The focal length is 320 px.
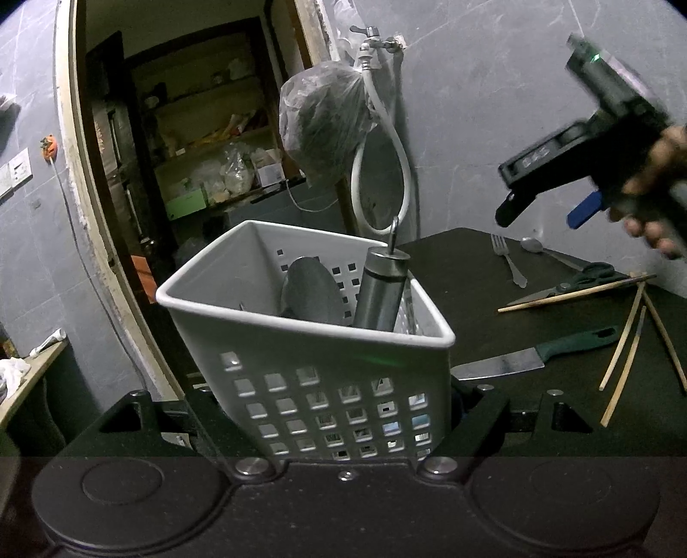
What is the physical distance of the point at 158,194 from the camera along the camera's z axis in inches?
63.58

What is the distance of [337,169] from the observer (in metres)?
0.712

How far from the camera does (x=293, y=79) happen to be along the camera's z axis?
1.929 feet

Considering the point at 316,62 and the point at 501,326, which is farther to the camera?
the point at 316,62

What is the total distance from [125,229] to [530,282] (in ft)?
5.438

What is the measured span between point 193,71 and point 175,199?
882 millimetres

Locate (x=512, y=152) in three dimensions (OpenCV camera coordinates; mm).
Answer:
(282, -248, 465)

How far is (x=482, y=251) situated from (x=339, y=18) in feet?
2.253

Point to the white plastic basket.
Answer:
(326,364)

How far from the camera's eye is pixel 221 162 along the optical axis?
178.3 centimetres

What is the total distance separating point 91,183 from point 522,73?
1.000 metres

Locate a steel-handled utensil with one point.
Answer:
[379,292]

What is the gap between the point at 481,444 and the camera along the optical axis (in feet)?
0.220

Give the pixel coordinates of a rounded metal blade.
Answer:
(311, 296)

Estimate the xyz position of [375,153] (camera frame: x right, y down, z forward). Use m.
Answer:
(0.068, -0.361, 0.757)

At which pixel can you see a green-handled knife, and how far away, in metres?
(537, 354), 0.261 metres

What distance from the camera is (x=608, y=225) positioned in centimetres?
33.9

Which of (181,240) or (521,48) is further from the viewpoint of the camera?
(181,240)

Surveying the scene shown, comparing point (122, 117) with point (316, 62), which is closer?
point (316, 62)

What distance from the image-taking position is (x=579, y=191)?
1.207ft

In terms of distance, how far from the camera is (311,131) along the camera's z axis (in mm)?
611
